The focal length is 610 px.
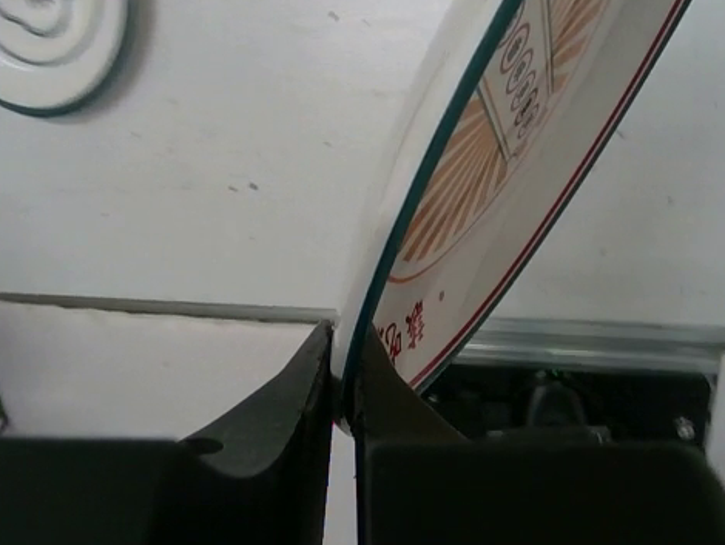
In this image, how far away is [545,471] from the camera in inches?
1.29

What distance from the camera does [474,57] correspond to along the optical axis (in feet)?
0.301

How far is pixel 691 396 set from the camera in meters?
0.403

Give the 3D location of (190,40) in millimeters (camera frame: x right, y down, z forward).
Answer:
(-119, -161, 417)

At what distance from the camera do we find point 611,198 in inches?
14.96

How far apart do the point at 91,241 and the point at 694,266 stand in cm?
45.1

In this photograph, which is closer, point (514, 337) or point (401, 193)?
point (401, 193)

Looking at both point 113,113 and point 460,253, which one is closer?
point 460,253

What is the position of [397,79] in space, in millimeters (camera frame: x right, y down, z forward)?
(23, -125, 390)

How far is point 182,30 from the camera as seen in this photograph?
41.6 centimetres

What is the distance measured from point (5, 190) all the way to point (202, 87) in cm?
21.0

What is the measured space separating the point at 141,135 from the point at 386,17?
8.03 inches

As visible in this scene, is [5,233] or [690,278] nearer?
[690,278]

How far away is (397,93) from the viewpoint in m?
0.393

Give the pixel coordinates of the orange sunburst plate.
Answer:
(542, 90)

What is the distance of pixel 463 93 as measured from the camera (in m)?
0.095

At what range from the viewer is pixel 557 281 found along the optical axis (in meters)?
0.407

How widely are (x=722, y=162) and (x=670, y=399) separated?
0.528 feet
